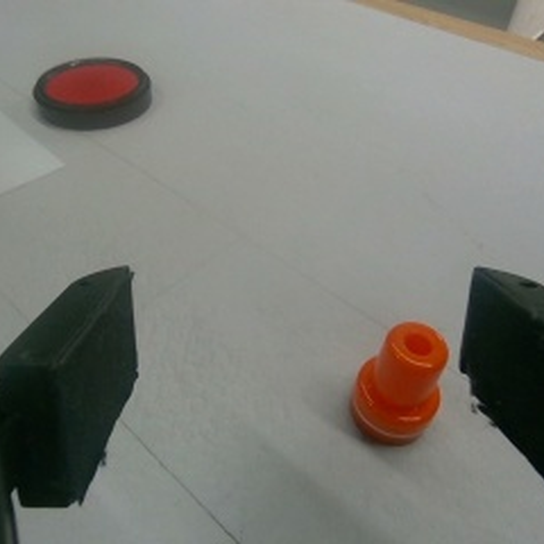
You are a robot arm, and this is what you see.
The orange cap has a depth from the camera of 15 centimetres.
